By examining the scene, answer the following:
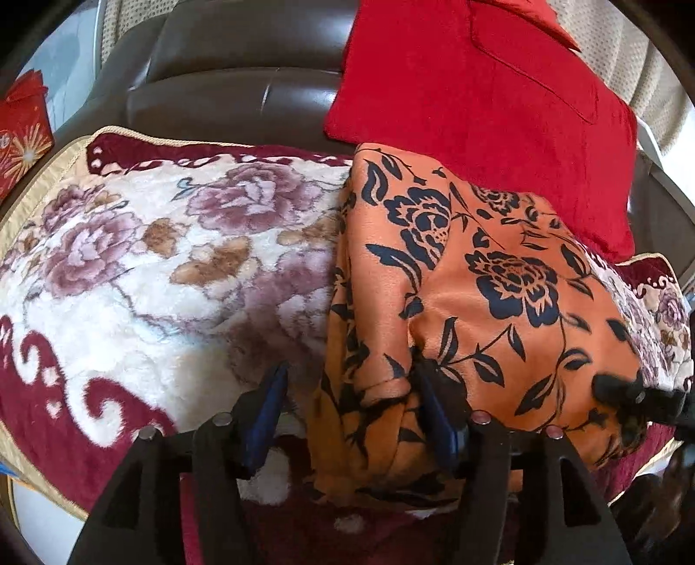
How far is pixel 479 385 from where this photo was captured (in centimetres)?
10.8

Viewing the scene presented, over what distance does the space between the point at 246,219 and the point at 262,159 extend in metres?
0.144

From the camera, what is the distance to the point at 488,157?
1.266 feet

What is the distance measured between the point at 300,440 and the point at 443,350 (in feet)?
0.287

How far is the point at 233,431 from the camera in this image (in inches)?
2.76

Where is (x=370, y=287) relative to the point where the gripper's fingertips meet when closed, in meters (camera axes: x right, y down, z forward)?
(0.011, -0.040, -0.014)

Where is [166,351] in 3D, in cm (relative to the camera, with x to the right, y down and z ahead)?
(-11.3, 3.3, 13.8)

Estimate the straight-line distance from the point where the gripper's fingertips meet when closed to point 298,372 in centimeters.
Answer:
3.4

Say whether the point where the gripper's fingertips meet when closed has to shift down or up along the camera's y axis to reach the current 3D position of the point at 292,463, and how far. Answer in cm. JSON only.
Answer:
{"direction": "down", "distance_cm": 5.3}

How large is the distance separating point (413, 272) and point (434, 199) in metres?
0.071

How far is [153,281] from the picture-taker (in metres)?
0.166

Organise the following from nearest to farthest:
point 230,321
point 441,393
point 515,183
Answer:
point 441,393 → point 230,321 → point 515,183

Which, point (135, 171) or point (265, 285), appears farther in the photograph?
point (135, 171)

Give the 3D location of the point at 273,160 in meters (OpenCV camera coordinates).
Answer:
(-0.098, -0.185, 0.317)

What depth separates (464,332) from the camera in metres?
0.117

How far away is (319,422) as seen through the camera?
0.376 feet

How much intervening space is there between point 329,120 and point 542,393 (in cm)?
44.1

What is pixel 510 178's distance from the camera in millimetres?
400

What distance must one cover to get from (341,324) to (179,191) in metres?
0.268

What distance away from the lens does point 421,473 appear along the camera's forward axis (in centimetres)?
8.3

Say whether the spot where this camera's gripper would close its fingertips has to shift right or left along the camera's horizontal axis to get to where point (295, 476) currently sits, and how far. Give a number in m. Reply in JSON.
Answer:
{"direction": "left", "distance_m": 0.026}

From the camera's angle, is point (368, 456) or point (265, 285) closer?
point (368, 456)

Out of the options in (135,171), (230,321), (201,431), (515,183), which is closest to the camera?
(201,431)

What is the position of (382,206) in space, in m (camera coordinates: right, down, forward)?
(0.021, -0.052, 0.144)

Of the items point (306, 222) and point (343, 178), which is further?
point (343, 178)

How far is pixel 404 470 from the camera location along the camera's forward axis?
8.2 centimetres

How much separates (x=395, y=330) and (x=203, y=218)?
0.701 ft
